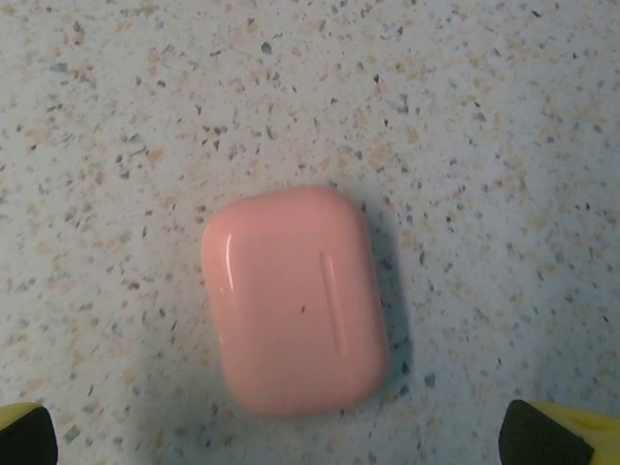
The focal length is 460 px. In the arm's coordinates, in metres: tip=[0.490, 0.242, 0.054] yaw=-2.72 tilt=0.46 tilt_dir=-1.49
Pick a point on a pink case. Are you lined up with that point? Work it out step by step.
Pink case: at (288, 263)
Going straight down, the gripper lands at: (262, 390)
Error right in the image ~ 0.007 m
Error up in the image ~ 0.032 m
Image right, in the arm's axes = (cos(yaw), sin(yaw)) = (cos(-2.72), sin(-2.72)) = (-0.912, -0.409)
Image up, in the arm's axes = (-sin(yaw), cos(yaw)) = (0.409, -0.912)
Move = error right * image right + error up * image up = 0.007 * (-0.912, -0.409) + 0.032 * (0.409, -0.912) = (0.007, -0.032) m
Goal = tip + move = (0.490, 0.242) + (0.007, -0.032) = (0.497, 0.210) m
Distance to move = sqrt(0.007**2 + (-0.032)**2) = 0.033 m
Lined up (within 0.02 m)? 0.033 >= 0.02, so no
